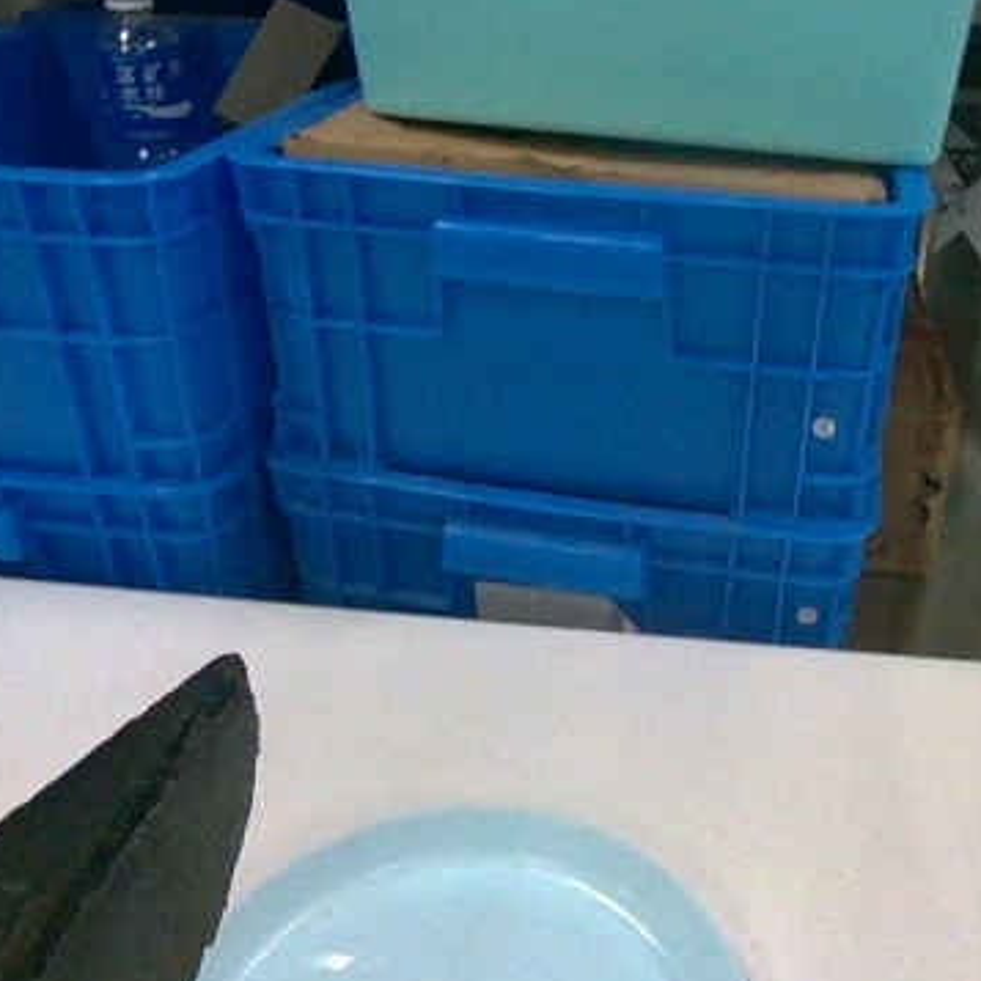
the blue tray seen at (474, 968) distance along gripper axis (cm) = 16
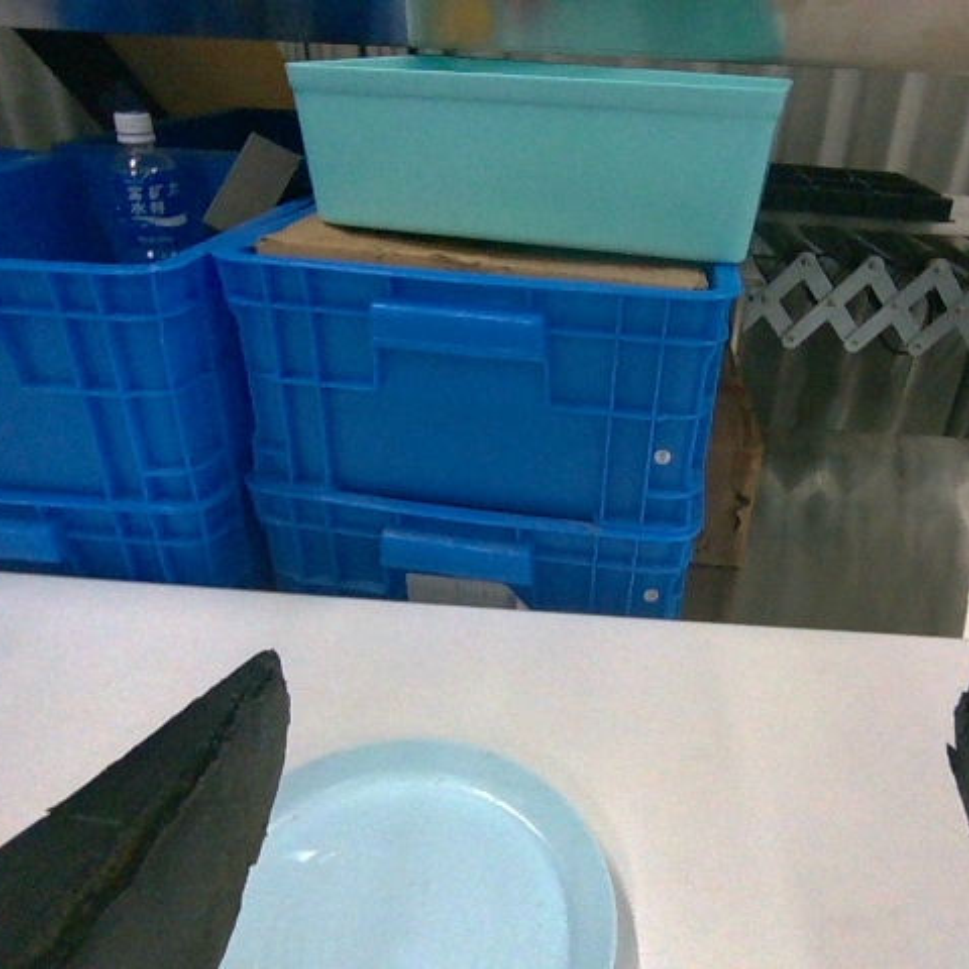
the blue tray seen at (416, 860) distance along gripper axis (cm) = 16
